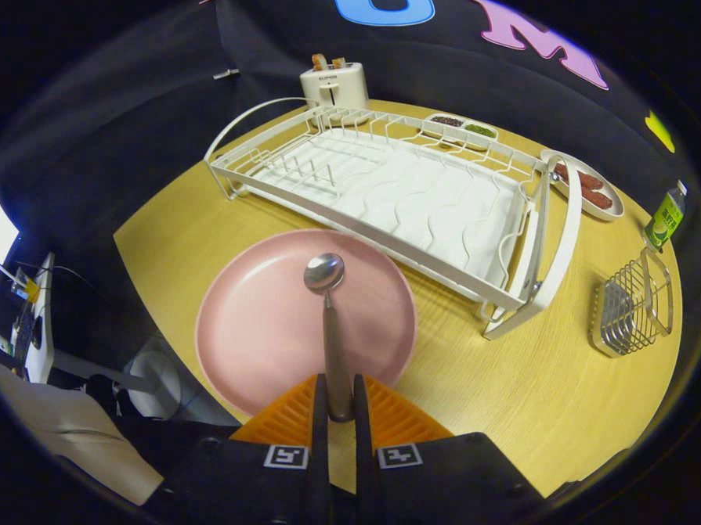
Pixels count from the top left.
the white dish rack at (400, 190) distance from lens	315 millimeters
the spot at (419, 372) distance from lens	183 millimeters
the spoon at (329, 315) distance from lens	192 millimeters
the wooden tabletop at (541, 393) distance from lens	146 millimeters
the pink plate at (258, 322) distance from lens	223 millimeters
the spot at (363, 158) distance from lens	372 millimeters
